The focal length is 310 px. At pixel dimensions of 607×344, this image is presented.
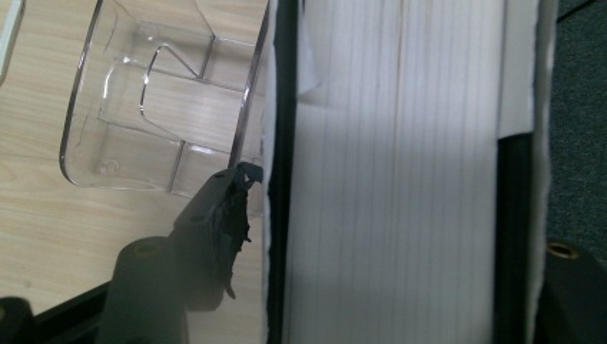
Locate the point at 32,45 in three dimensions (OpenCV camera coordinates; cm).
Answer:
(-24.7, -11.5, 28.3)

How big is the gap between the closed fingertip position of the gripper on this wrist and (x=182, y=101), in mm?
208

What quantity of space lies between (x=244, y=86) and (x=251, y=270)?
157 millimetres

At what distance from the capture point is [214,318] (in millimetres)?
258

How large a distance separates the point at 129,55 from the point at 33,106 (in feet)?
0.32

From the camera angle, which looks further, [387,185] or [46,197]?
[46,197]

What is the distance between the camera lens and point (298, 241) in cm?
6.9

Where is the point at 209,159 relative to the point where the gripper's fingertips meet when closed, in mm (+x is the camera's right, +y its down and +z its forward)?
(-89, -17, 155)

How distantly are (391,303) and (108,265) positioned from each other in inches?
10.95

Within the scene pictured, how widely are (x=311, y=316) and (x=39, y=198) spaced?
0.31m

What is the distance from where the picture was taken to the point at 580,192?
2.930 ft

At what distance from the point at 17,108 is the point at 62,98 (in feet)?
0.14

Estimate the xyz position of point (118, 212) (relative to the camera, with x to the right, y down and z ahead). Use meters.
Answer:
(-0.160, 0.036, 0.268)

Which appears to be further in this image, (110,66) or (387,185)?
(110,66)

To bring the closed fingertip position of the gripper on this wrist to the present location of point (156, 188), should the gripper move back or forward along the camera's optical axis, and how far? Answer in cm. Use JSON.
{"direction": "forward", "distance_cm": 15.5}

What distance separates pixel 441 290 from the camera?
0.209ft

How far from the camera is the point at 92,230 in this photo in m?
0.27

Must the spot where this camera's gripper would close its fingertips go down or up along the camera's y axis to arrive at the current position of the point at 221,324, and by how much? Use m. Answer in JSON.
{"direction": "down", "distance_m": 0.121}

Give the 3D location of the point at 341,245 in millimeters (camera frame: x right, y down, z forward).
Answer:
(8, 16, 67)

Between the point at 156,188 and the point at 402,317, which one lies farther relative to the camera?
the point at 156,188

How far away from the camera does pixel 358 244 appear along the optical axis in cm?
6.7

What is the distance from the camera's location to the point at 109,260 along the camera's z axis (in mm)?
266

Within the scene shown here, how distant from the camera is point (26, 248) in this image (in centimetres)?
27.0

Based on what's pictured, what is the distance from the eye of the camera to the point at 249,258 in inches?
10.22

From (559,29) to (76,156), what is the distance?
1250 millimetres
